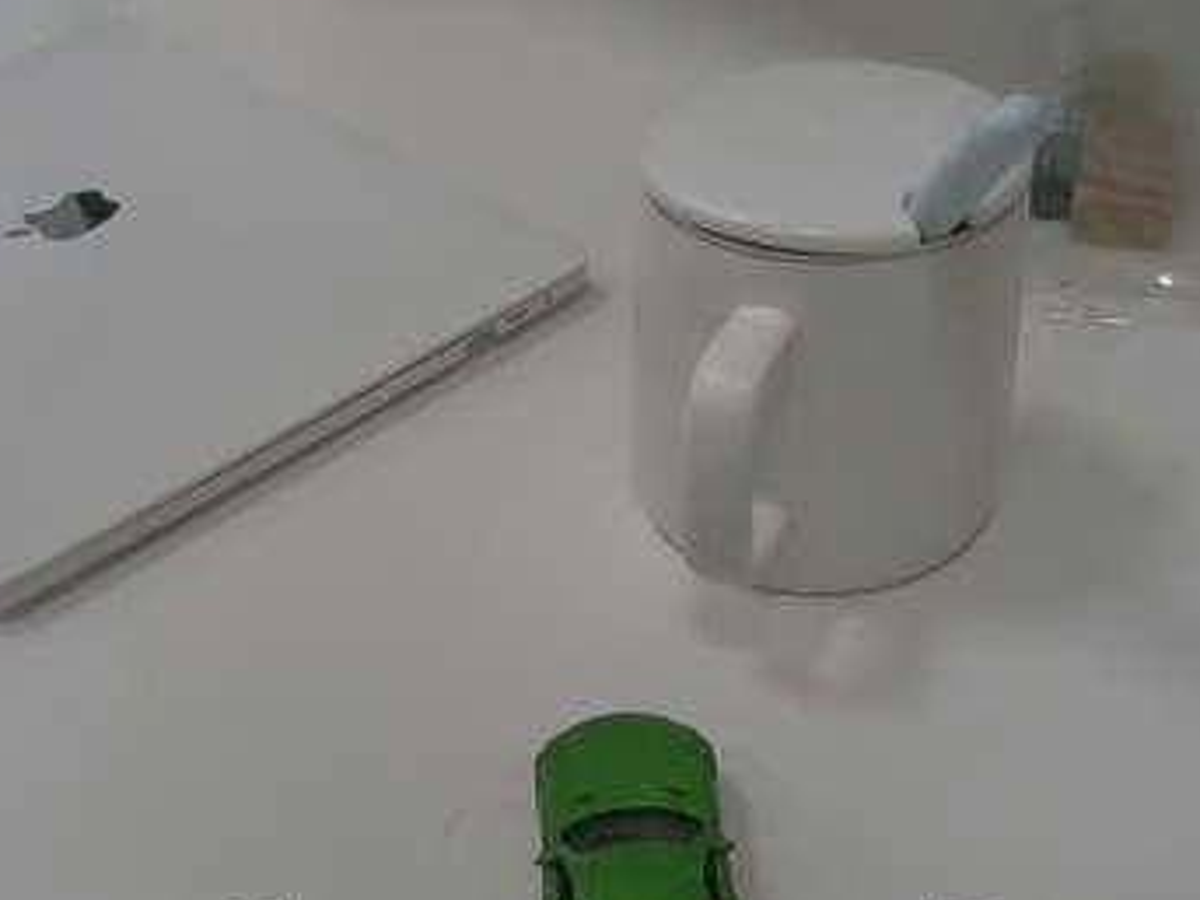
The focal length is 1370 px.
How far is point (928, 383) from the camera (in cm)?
28.9
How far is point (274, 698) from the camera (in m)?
0.32
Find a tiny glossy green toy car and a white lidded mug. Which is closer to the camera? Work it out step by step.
Tiny glossy green toy car: pixel (634, 877), depth ≈ 24.8 cm
White lidded mug: pixel (834, 320), depth ≈ 27.5 cm
Compare the depths: 24.8 < 27.5
Closer to the camera: tiny glossy green toy car
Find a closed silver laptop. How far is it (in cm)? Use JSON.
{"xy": [106, 288], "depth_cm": 43.2}
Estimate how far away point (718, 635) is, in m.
0.32
